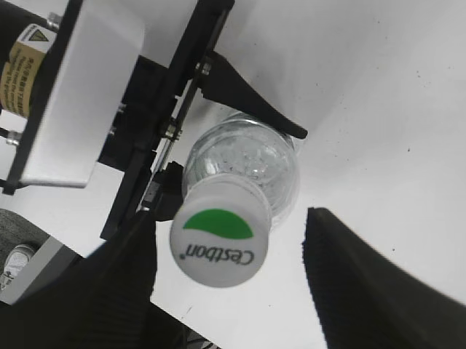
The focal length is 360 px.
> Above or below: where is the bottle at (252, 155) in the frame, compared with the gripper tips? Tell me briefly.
The bottle at (252, 155) appears above the gripper tips in the frame.
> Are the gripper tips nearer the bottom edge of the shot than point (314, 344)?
No.
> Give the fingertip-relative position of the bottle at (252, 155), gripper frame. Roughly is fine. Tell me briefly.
1cm right, 1cm up and 5cm forward, relative to the hand.
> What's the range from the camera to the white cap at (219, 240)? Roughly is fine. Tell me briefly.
Looks like 11cm.
